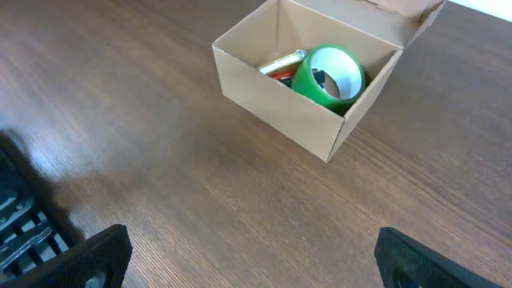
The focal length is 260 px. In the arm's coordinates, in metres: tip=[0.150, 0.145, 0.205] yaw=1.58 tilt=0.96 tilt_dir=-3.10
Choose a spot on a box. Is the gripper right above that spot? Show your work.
Box: at (376, 27)
Going straight down, the gripper lands at: (262, 275)
Offset right in the picture: about 0.155 m
Offset up in the picture: about 0.287 m
Picture right, in the arm's axes = (cos(yaw), sin(yaw)) = (cos(1.58), sin(1.58)) = (-0.009, 1.000)
Picture up, in the arm's axes = (-sin(yaw), cos(yaw)) = (-1.000, -0.009)
Move = offset right * picture right + offset up * picture up = 0.155 * (-0.009, 1.000) + 0.287 * (-1.000, -0.009) = (-0.288, 0.152) m
New position = tip + move = (0.150, 0.145) + (-0.288, 0.152) = (-0.138, 0.297) m
Length of the move = sqrt((-0.288)^2 + 0.152^2) = 0.326 m
Lined up (within 0.02 m)? 0.326 >= 0.02, so no
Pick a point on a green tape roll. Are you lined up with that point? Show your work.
Green tape roll: at (330, 58)
Going straight down, the gripper lands at: (262, 275)
Offset right in the picture: about 0.100 m
Offset up in the picture: about 0.272 m
Picture right, in the arm's axes = (cos(yaw), sin(yaw)) = (cos(1.58), sin(1.58)) = (-0.009, 1.000)
Picture up, in the arm's axes = (-sin(yaw), cos(yaw)) = (-1.000, -0.009)
Move = offset right * picture right + offset up * picture up = 0.100 * (-0.009, 1.000) + 0.272 * (-1.000, -0.009) = (-0.273, 0.098) m
New position = tip + move = (0.150, 0.145) + (-0.273, 0.098) = (-0.123, 0.243) m
Length of the move = sqrt((-0.273)^2 + 0.098^2) = 0.290 m
Lined up (within 0.02 m)? 0.290 >= 0.02, so no
